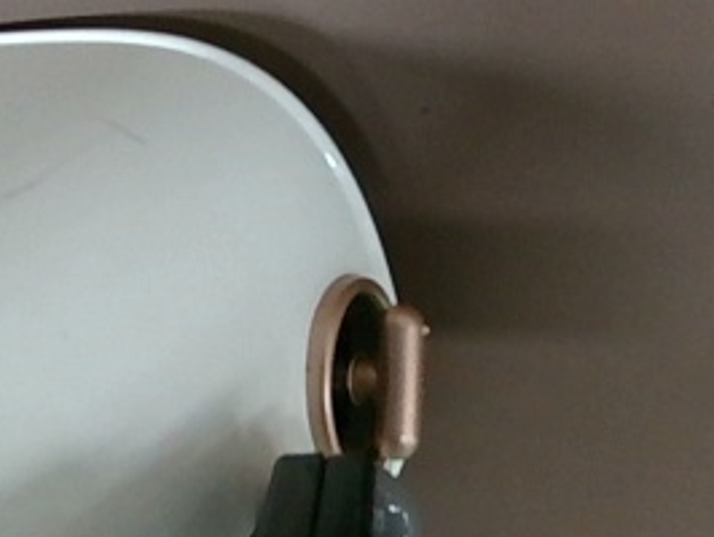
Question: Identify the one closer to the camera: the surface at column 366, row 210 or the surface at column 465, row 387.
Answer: the surface at column 366, row 210

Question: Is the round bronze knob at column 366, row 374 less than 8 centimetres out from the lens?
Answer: no

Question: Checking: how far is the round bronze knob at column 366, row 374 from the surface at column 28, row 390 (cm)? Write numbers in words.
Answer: eight centimetres

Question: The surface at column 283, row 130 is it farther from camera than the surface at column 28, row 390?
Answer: yes

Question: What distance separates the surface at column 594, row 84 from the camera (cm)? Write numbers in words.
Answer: twenty centimetres

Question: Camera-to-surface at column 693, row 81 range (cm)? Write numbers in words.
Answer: twenty centimetres

